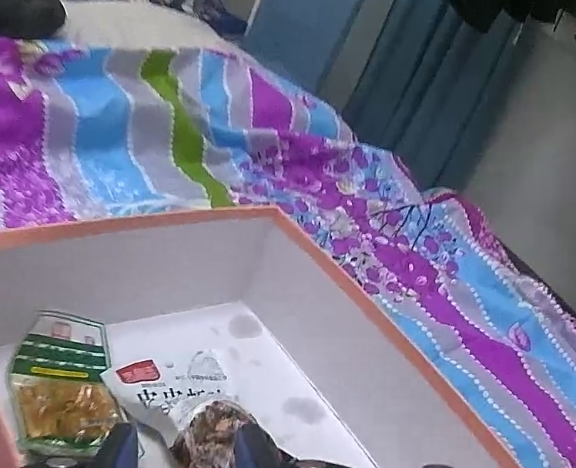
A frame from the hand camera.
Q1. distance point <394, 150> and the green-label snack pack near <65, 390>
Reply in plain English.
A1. That's roughly 2214 mm.

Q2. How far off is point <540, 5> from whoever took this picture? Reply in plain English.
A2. Roughly 1332 mm from the viewpoint.

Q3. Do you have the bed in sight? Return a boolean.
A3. true

